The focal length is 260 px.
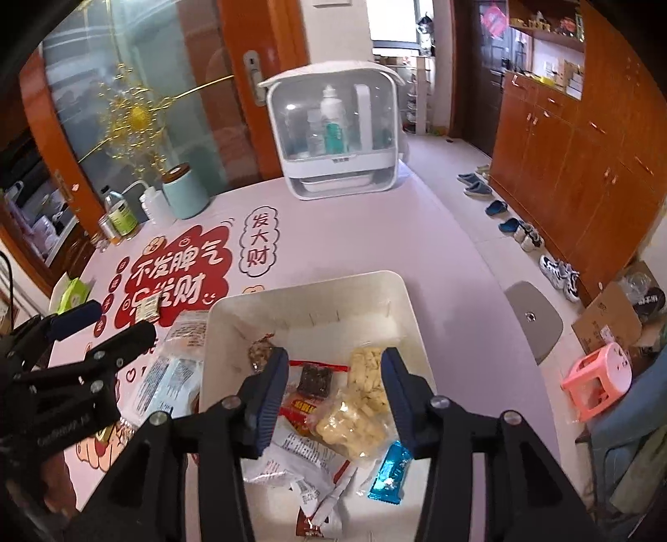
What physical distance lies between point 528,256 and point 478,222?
431mm

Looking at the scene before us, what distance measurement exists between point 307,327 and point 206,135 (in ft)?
2.027

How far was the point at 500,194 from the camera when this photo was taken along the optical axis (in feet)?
5.515

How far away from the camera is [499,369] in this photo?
0.290m

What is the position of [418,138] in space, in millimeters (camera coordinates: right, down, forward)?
(984, -1740, 2497)

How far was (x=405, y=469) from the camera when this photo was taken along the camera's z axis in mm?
220

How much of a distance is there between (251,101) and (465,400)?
0.762 metres

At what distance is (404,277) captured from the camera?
0.406m

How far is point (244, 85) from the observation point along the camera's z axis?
0.460 m

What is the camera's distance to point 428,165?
205.0cm

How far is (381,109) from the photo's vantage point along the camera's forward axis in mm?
405

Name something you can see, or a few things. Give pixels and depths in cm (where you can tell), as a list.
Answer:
- red-wrapped snack (297, 410): 27.5 cm
- dark brown bar (315, 379): 30.0 cm
- shiny blue wrapper (388, 470): 21.9 cm
- wooden cabinets (583, 146)
- pink stool (597, 379)

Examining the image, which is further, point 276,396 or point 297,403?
point 297,403

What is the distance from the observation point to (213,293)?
433 mm

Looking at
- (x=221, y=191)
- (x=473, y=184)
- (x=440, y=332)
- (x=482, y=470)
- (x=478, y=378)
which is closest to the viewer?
(x=482, y=470)

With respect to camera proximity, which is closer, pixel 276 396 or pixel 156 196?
pixel 276 396

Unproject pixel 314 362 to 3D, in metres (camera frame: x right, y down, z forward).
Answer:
(-0.024, 0.096, 0.315)

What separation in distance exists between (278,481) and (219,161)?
779 millimetres
